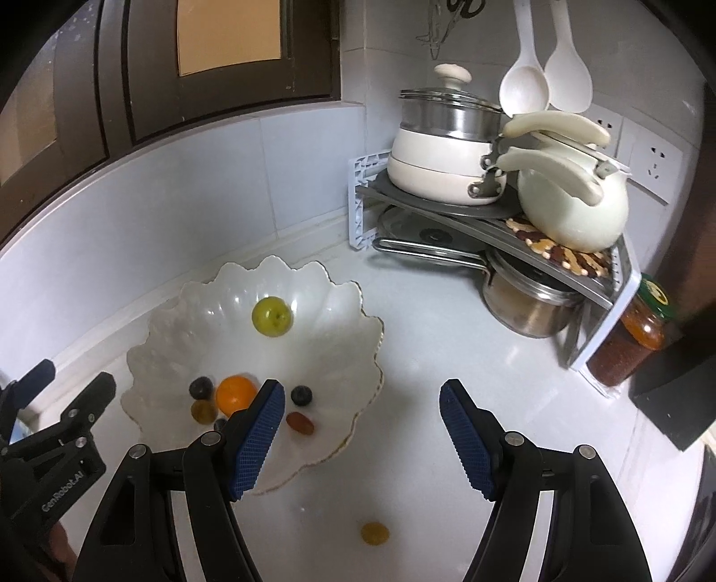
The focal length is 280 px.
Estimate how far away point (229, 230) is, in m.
0.361
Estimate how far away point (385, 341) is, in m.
0.337
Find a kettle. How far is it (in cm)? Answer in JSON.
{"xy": [575, 211], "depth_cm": 21.3}
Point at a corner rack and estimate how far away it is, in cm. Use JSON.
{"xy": [501, 224], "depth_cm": 29.8}
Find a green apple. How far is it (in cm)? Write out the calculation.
Pixel: (272, 317)
Endpoints: (258, 301), (286, 332)
Size in the image = sqrt((286 - 258)**2 + (332 - 301)**2) = 42 px
Real size ~ 4.9 cm
Distance from the camera = focal length * real size / size in the image = 280 * 4.9 / 42 = 32.7 cm
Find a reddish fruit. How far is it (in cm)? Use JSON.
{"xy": [300, 422], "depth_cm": 23.7}
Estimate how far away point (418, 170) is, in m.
0.307
